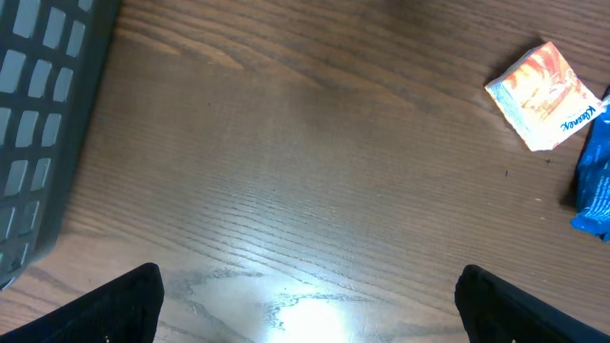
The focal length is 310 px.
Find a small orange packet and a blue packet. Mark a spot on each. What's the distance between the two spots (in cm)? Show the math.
Small orange packet: at (543, 95), depth: about 25.0 cm
Blue packet: at (596, 181), depth: about 26.8 cm
Gap across the image: about 9.3 cm
Depth gap = 26.8 - 25.0 = 1.8 cm
Distance = sqrt(gap across the image^2 + depth gap^2) = sqrt(9.3^2 + 1.8^2) = 9.5 cm
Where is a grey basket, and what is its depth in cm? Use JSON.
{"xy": [48, 125], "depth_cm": 23.5}
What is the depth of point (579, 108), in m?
0.250
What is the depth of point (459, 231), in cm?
29.0
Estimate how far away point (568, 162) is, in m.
0.283
